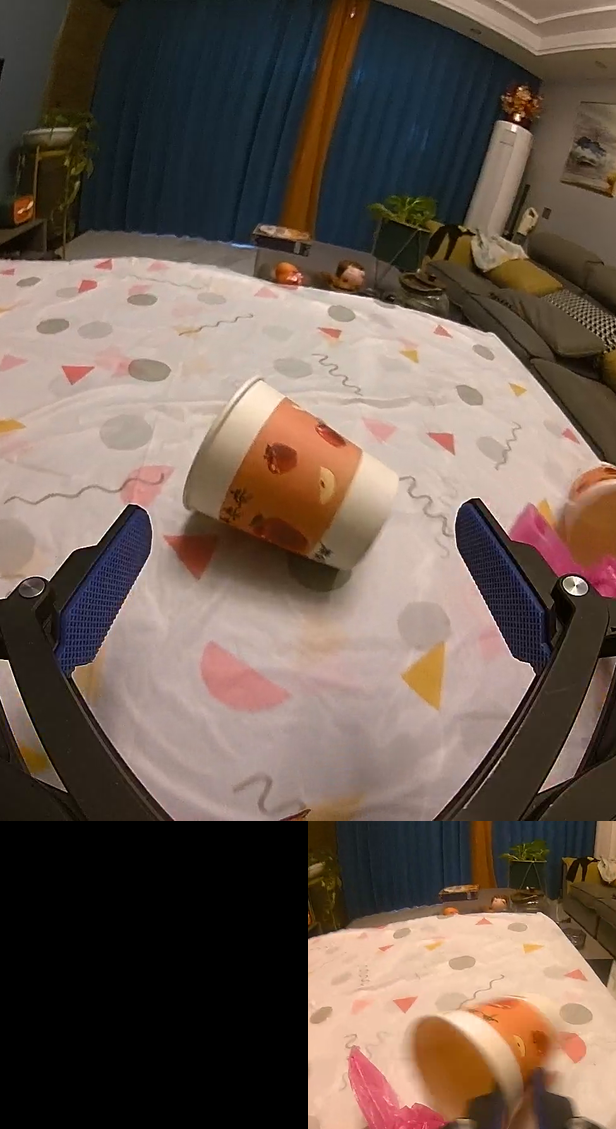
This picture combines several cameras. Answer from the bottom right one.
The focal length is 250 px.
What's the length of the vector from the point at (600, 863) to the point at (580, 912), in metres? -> 0.675
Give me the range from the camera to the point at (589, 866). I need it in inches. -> 84.1
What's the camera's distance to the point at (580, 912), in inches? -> 79.5
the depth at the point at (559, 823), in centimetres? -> 252.4
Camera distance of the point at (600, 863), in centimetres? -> 208.6
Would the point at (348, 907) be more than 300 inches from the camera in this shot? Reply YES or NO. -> NO
